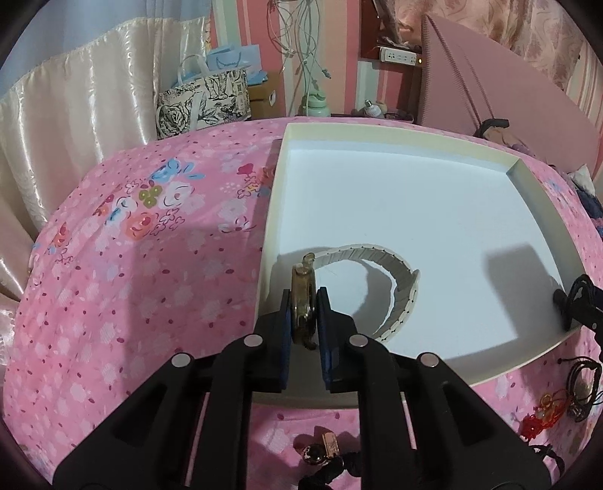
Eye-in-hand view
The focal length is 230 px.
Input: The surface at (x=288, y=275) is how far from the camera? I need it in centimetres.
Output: Close to 15.3 cm.
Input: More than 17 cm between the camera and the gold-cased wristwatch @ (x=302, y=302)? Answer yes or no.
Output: No.
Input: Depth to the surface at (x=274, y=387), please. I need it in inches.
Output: Depth: 2.4 in.
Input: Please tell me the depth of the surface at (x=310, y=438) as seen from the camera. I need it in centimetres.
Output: About 9.2 cm from the camera.
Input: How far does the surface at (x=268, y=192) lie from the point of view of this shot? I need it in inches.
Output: Around 7.9 in.
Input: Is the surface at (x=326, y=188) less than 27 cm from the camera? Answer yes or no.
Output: Yes.
